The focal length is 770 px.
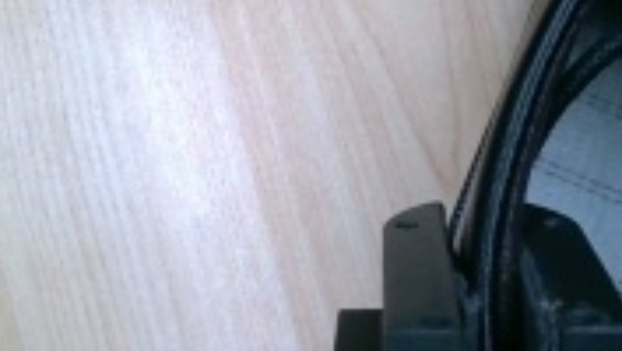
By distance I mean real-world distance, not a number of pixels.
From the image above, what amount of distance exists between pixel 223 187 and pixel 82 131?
36 millimetres

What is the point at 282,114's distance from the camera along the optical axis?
0.580ft

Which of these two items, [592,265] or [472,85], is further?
[472,85]

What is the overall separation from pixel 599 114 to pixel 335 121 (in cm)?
5.9

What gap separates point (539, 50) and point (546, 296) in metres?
0.027

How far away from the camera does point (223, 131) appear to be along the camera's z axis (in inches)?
7.04

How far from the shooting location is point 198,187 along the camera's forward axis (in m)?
0.179

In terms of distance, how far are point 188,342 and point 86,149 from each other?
0.051 m

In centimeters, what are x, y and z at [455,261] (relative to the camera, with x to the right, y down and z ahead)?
(1.8, 1.1, 9.2)

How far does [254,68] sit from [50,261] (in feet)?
0.211

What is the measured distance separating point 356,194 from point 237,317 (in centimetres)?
3.8

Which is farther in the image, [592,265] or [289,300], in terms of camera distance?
[289,300]

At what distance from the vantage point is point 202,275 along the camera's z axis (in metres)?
0.176

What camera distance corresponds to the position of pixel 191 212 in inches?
7.02

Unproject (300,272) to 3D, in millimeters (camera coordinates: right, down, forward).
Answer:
(-2, 22, 172)

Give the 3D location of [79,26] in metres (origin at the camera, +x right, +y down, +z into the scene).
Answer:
(-0.053, -0.035, 0.188)

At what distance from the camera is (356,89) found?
0.174 m

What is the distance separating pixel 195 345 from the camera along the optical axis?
0.175m

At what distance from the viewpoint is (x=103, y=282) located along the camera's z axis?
0.591 feet

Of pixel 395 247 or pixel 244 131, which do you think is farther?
pixel 244 131

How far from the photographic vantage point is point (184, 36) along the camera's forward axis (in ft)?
0.601
